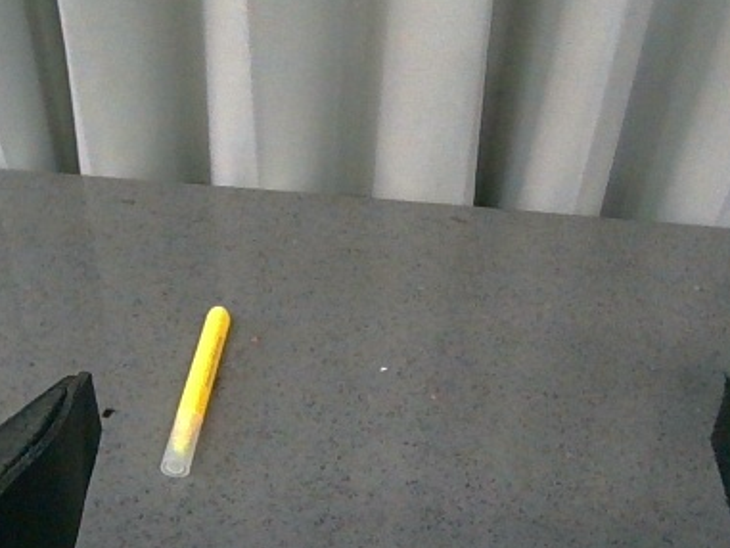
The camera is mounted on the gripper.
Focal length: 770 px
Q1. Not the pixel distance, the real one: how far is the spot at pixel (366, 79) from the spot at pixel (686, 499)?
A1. around 16.0 inches

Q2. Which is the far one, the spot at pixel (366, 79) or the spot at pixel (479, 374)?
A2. the spot at pixel (366, 79)

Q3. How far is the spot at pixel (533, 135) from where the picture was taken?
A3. around 25.5 inches

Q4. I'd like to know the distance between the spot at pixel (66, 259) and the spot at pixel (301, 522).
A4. around 11.7 inches

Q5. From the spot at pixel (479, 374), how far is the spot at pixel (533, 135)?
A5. around 9.9 inches

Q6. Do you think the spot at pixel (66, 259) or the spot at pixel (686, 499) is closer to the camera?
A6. the spot at pixel (686, 499)

